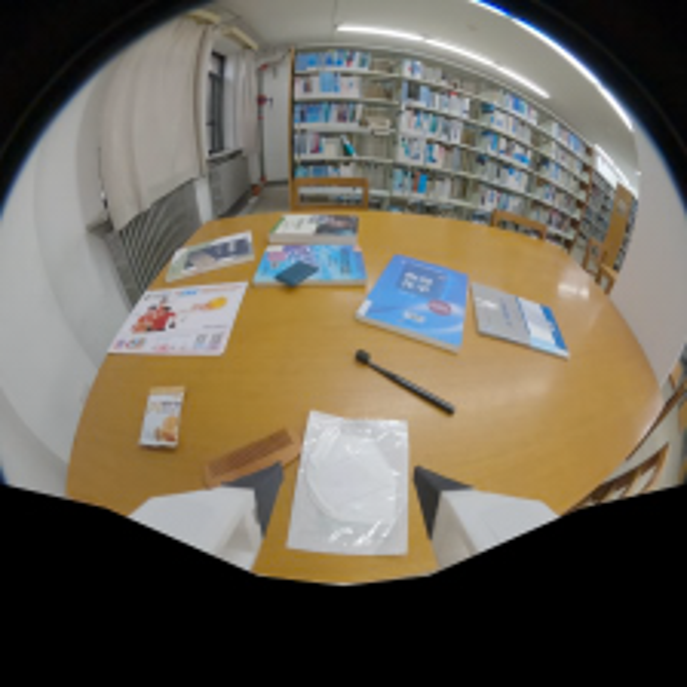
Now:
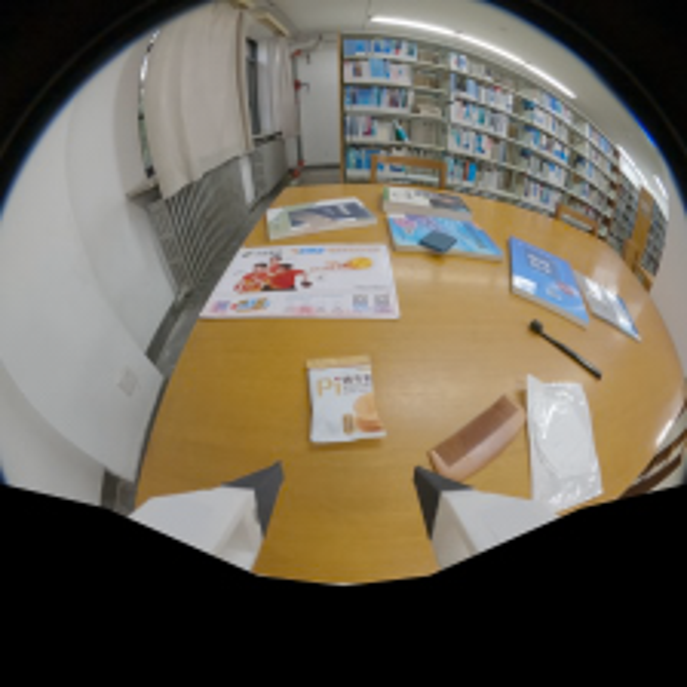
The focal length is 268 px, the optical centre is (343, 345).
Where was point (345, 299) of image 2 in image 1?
[191, 338]
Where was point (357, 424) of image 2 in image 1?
[162, 435]
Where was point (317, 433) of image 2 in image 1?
[142, 438]
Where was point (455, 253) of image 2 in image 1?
[310, 283]
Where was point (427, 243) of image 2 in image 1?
[282, 277]
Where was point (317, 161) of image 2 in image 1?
[279, 176]
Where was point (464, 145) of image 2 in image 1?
[415, 156]
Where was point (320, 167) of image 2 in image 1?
[281, 182]
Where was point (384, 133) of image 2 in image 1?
[332, 149]
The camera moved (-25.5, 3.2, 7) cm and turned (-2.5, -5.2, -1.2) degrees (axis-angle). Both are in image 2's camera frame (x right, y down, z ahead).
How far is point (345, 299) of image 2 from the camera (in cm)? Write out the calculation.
Match in image 1: (191, 338)
Lens distortion: too large to triangulate
Depth by eye ≈ 41.8 cm
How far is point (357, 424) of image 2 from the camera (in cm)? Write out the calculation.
Match in image 1: (162, 435)
Lens distortion: too large to triangulate
Depth by eye ≈ 27.1 cm
